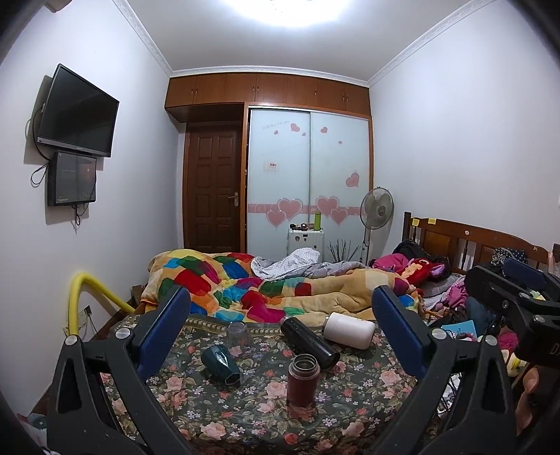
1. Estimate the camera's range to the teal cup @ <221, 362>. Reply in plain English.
Maybe 40 cm.
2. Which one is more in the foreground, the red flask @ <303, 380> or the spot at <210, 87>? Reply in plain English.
The red flask @ <303, 380> is nearer the lens.
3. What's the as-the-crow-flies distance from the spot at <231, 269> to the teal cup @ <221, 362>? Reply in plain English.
It comes to 83 cm.
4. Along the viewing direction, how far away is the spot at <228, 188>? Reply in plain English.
About 287 cm.
